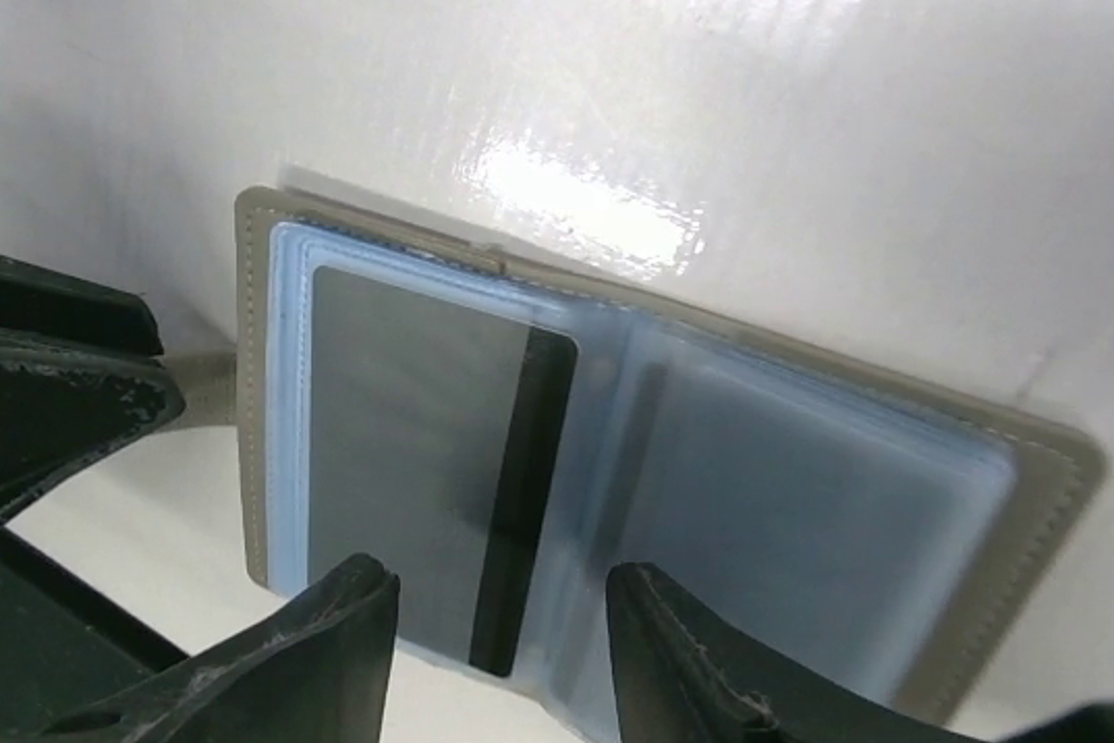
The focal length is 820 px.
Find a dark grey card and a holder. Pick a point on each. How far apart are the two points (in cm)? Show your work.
Dark grey card: pixel (411, 455), depth ≈ 16.7 cm
Holder: pixel (830, 497), depth ≈ 13.2 cm
Offset in the image plane ≈ 7.3 cm
Depth offset = 16.7 - 13.2 = 3.5 cm
Straight-line distance = √(offset in the image plane² + depth offset²) = √(7.3² + 3.5²) = 8.1 cm
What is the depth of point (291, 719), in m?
0.082
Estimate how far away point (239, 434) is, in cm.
18.5
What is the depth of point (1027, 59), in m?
0.106
